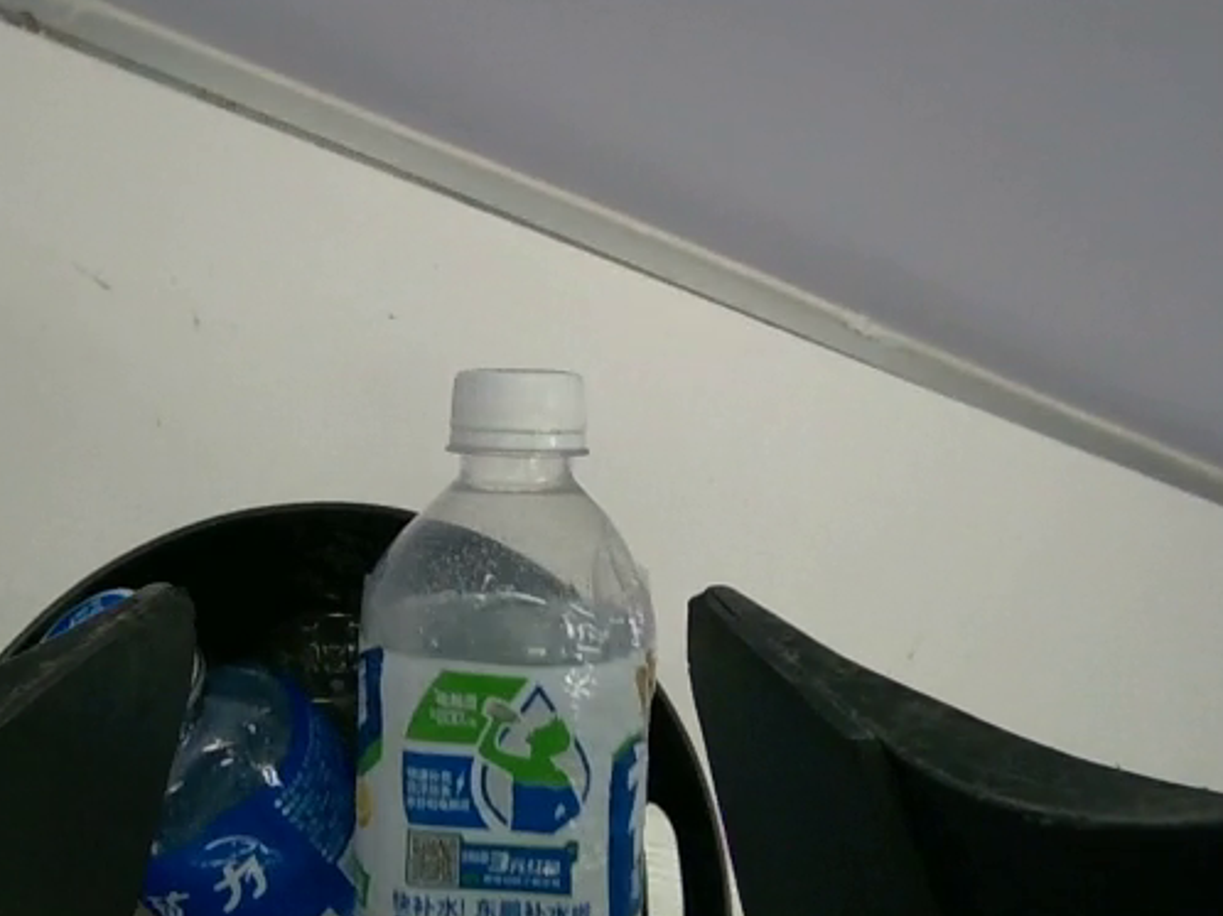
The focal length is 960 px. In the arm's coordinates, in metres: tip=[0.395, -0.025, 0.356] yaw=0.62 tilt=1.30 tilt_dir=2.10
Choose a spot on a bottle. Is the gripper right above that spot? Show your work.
Bottle: at (435, 627)
Going straight down, the gripper lands at: (358, 673)
Error right in the image ≈ 0.012 m
Error up in the image ≈ 0.006 m
Image right, in the arm's axes = (cos(yaw), sin(yaw)) = (cos(0.62), sin(0.62)) = (0.814, 0.581)
Image up, in the arm's axes = (-sin(yaw), cos(yaw)) = (-0.581, 0.814)
Move = error right × image right + error up × image up = 0.012 × (0.814, 0.581) + 0.006 × (-0.581, 0.814) = (0.006, 0.012) m
New position = tip + move = (0.395, -0.025) + (0.006, 0.012) = (0.401, -0.013) m
Length of the move = √(0.006² + 0.012²) = 0.013 m
Lined up (within 0.02 m)? 0.013 < 0.02, so yes
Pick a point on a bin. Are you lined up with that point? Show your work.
Bin: at (320, 568)
Going straight down, the gripper lands at: (358, 673)
Error right in the image ≈ -0.001 m
Error up in the image ≈ 0.041 m
Image right, in the arm's axes = (cos(yaw), sin(yaw)) = (cos(0.62), sin(0.62)) = (0.814, 0.581)
Image up, in the arm's axes = (-sin(yaw), cos(yaw)) = (-0.581, 0.814)
Move = error right × image right + error up × image up = -0.001 × (0.814, 0.581) + 0.041 × (-0.581, 0.814) = (-0.025, 0.033) m
New position = tip + move = (0.395, -0.025) + (-0.025, 0.033) = (0.370, 0.008) m
Length of the move = √((-0.025)² + 0.033²) = 0.041 m
Lined up (within 0.02 m)? 0.041 ≥ 0.02, so no
